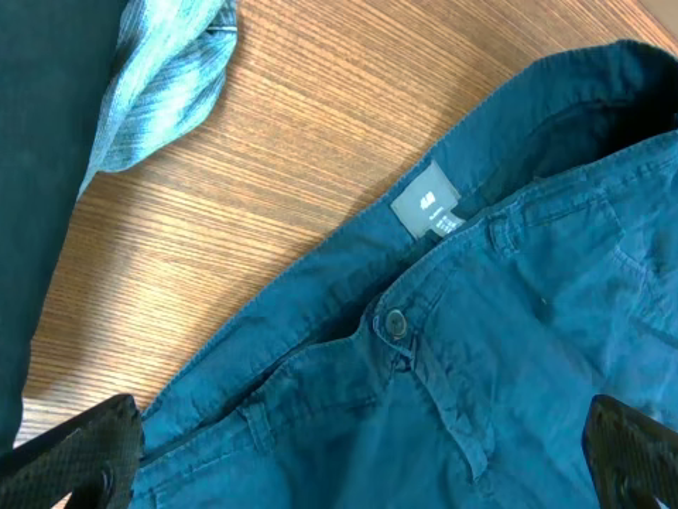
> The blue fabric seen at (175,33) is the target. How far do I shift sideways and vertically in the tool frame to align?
left: 72 mm; up: 72 mm
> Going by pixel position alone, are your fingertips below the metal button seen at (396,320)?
yes
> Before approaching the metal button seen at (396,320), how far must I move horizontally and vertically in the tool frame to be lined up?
right: 16 mm; down: 61 mm
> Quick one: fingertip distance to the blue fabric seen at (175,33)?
160 mm
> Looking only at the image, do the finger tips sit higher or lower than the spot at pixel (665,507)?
higher
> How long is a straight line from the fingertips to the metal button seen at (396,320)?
142 mm
